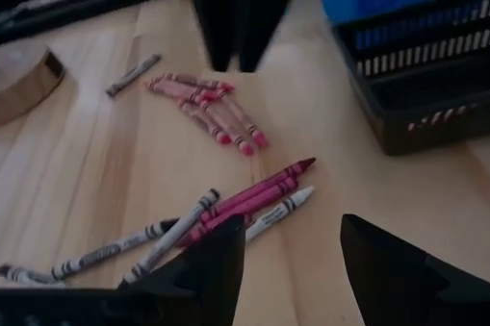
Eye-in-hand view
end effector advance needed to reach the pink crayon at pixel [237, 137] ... 152 mm
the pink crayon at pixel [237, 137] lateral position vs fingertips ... left: 35 mm
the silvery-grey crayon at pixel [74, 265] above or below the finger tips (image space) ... below
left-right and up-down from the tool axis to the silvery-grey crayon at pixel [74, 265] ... left: 140 mm / down: 72 mm
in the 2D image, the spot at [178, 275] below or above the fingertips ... below
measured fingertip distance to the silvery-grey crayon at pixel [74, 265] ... 176 mm
